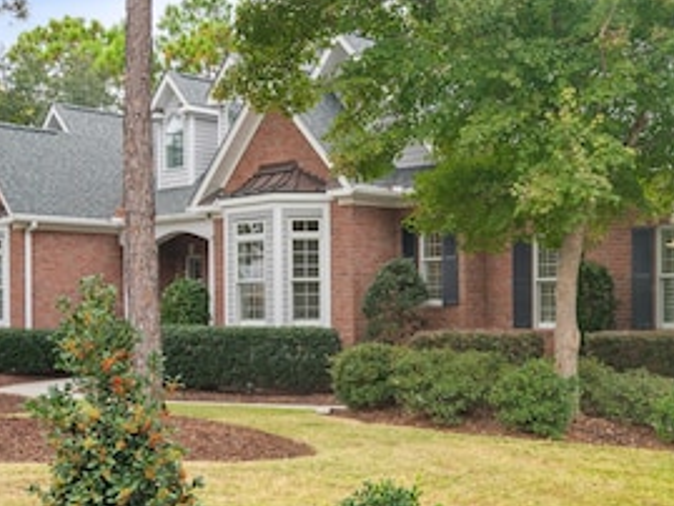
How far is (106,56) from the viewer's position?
47.3 meters

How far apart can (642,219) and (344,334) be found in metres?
5.76

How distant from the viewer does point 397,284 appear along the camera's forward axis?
1754 cm

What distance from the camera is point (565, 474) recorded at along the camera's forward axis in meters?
8.60

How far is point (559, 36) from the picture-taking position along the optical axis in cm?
1141

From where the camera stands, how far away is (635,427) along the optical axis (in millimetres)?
11422

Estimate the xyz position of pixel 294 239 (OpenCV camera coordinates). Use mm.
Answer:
(-721, -224, 18838)

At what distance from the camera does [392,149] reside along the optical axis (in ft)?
41.0

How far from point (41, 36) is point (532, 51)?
41029 millimetres

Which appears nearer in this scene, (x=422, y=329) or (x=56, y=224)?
(x=422, y=329)

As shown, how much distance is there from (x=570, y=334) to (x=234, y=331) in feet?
23.8

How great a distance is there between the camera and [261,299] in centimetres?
1935

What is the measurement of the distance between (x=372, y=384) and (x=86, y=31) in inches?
1528

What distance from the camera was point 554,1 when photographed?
1109cm

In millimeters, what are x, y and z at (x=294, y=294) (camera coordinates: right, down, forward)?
(-726, 744, 18802)

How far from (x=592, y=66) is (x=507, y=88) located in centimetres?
93

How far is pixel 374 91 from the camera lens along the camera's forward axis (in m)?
12.2

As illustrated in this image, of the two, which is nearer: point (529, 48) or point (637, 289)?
point (529, 48)

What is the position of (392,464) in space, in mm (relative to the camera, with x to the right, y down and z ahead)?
(490, 1869, 9238)

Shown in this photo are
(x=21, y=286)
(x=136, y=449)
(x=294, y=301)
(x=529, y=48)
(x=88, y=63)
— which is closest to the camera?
(x=136, y=449)

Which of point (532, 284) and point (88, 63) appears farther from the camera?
point (88, 63)

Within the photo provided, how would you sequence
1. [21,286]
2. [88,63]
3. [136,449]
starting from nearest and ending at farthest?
1. [136,449]
2. [21,286]
3. [88,63]

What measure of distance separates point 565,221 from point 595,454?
282cm
